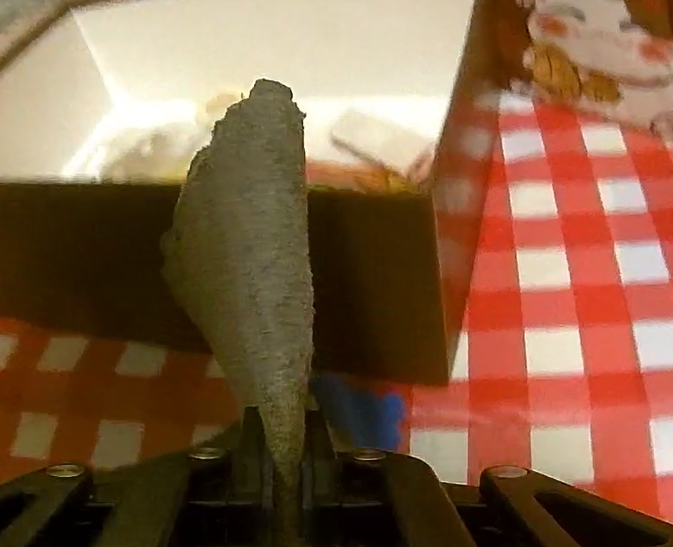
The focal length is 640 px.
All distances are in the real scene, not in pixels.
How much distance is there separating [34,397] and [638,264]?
343mm

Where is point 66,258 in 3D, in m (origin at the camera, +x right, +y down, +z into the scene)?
(-0.134, -0.007, 0.304)

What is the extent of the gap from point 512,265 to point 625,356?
81 mm

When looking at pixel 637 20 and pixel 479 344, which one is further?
pixel 637 20

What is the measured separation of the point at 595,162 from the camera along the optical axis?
383 millimetres

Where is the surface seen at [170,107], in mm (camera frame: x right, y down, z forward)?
(-140, -142, 526)

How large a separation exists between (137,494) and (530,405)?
9.19 inches

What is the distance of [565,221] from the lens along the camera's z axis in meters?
0.353

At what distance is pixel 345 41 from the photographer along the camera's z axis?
1.449 ft

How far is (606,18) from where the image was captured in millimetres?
354

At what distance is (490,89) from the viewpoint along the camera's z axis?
36.8 centimetres

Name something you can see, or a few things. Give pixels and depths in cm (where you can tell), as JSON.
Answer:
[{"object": "grey-green towel", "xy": [258, 235]}, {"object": "brown box", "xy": [82, 260], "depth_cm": 30.1}]

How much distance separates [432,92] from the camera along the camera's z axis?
454mm

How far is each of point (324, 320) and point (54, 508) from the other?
8.24 inches

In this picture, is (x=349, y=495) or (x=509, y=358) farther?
(x=509, y=358)

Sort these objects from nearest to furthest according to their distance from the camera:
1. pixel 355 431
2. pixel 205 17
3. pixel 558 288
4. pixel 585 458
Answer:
1. pixel 585 458
2. pixel 355 431
3. pixel 558 288
4. pixel 205 17

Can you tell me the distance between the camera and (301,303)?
13.5 cm

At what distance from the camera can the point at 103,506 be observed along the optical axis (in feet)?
0.262
